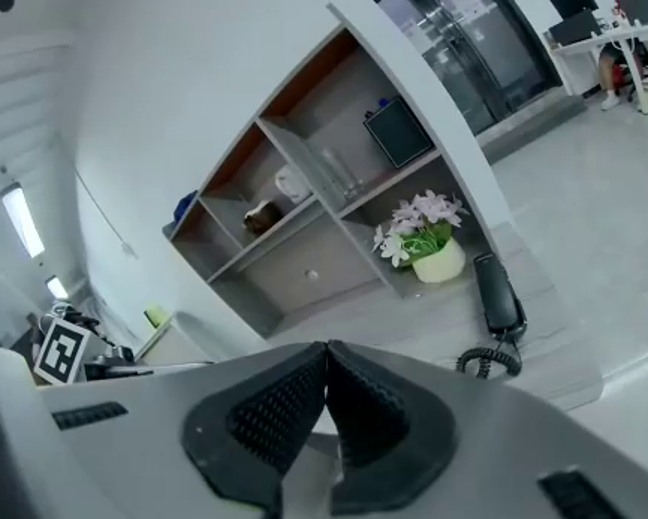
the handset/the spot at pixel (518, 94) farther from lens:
the spot at pixel (518, 94)
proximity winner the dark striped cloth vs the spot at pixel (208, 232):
not in the image
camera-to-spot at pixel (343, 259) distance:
28.6 in
